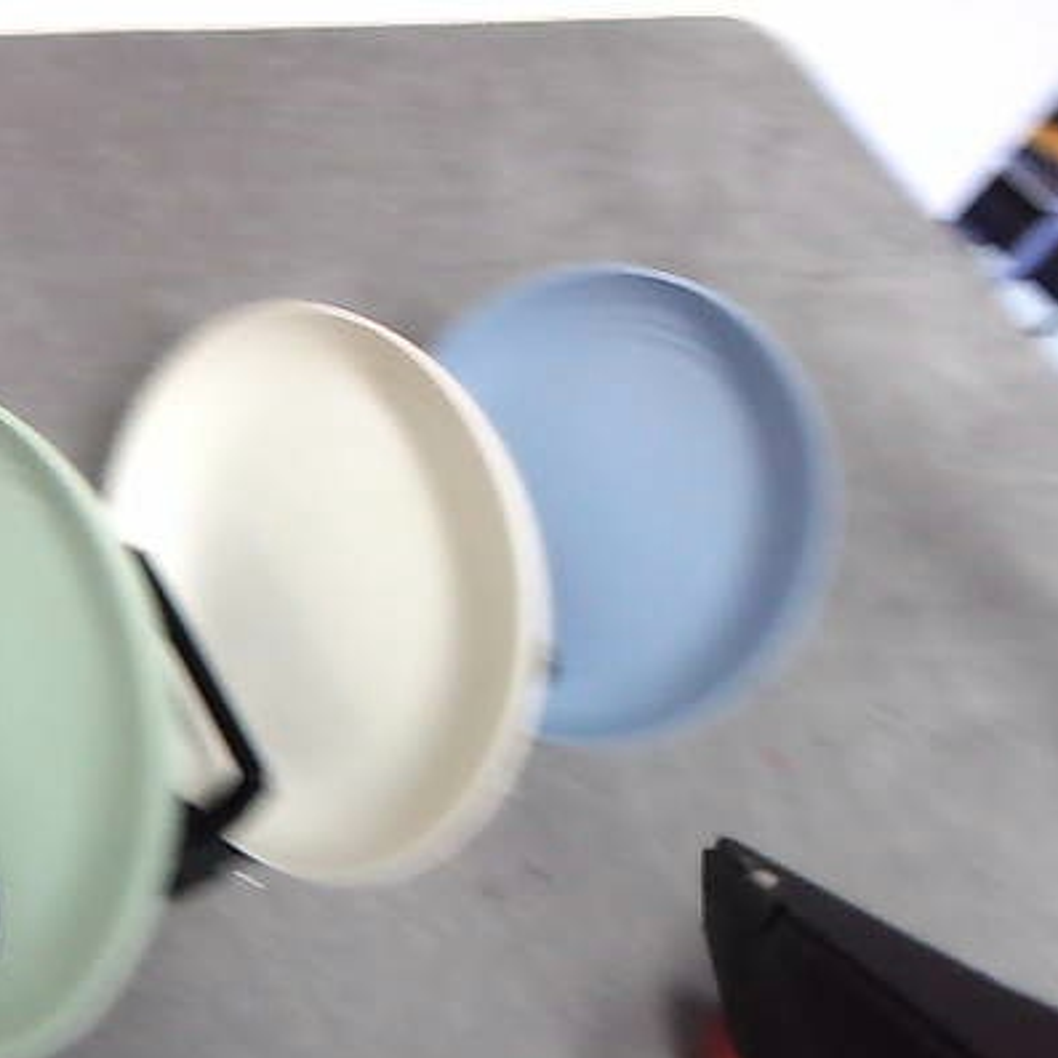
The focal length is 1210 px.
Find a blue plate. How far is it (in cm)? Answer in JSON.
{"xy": [662, 427], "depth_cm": 51.1}
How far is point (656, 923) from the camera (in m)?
0.542
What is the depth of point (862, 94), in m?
1.163
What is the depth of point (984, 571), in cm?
73.9
